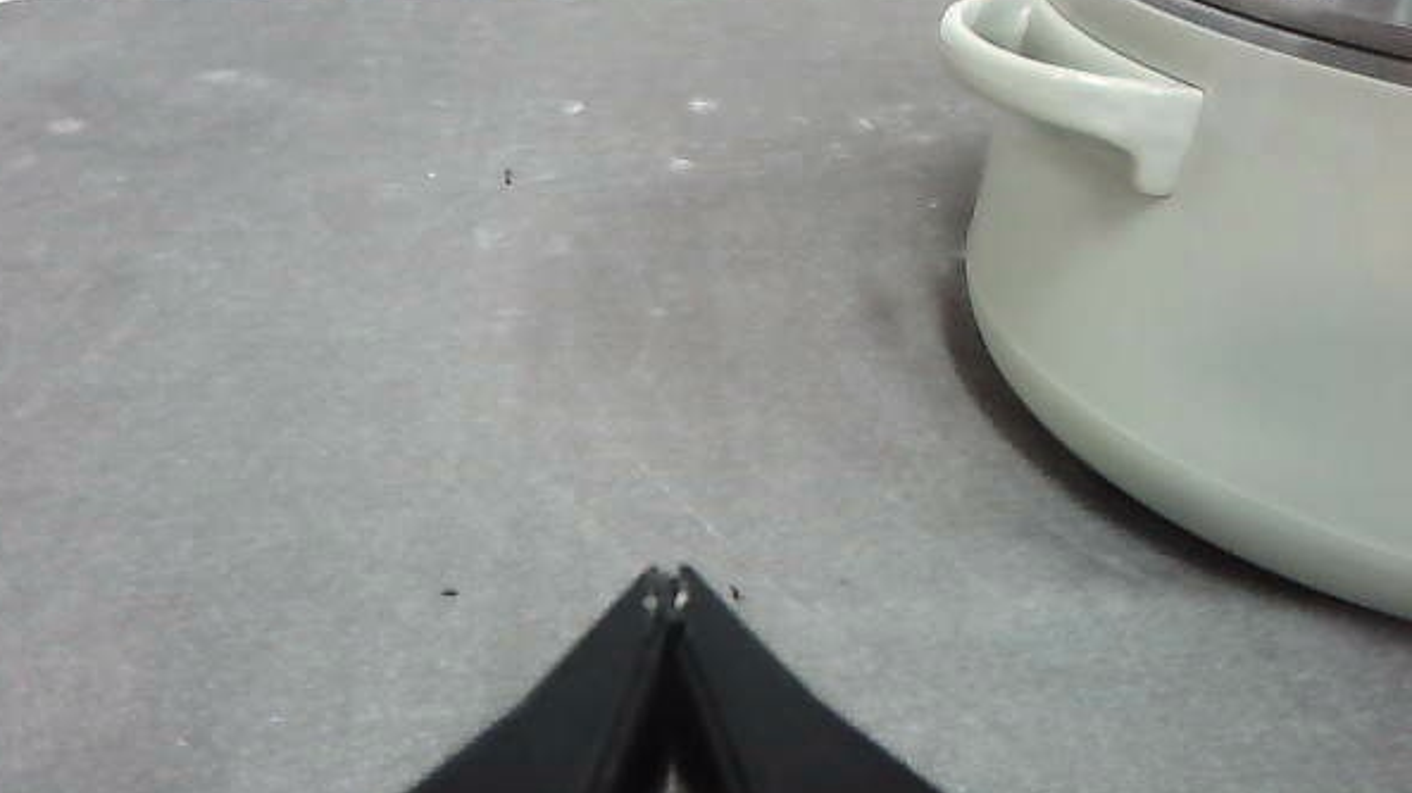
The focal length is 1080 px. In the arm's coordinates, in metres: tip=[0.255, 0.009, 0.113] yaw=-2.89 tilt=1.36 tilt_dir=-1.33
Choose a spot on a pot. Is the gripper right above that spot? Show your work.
Pot: pixel (1191, 229)
Spot straight below the gripper: below the picture
Error right in the picture ~ 0.115 m
Error up in the picture ~ 0.120 m
Picture right, in the arm's axes = (cos(yaw), sin(yaw)) = (cos(-2.89), sin(-2.89)) = (-0.969, -0.249)
Picture up, in the arm's axes = (-sin(yaw), cos(yaw)) = (0.249, -0.969)
Move = error right * picture right + error up * picture up = 0.115 * (-0.969, -0.249) + 0.120 * (0.249, -0.969) = (-0.082, -0.145) m
New position = tip + move = (0.255, 0.009) + (-0.082, -0.145) = (0.173, -0.136) m
Length of the move = sqrt((-0.082)**2 + (-0.145)**2) = 0.167 m
Lined up (within 0.02 m)? 0.167 >= 0.02, so no
